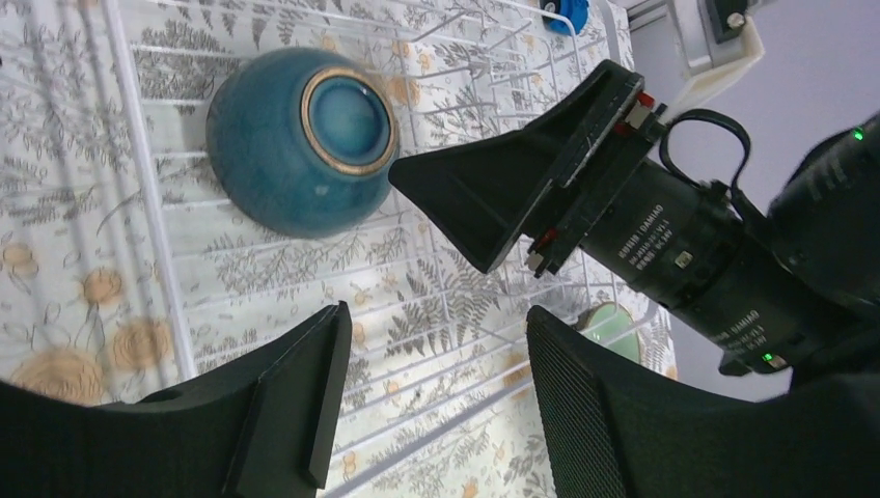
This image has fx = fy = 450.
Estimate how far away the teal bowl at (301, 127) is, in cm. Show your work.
Real size ≈ 10.8 cm
Edges: (261, 56), (347, 228)
Size in pixels = √((347 - 261)² + (228 - 56)²) = 192 px
Distance = focal length × real size / size in pixels = 450 × 10.8 / 192 = 25.3 cm
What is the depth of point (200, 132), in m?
0.29
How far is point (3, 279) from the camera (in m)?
0.22
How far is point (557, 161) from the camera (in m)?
0.18
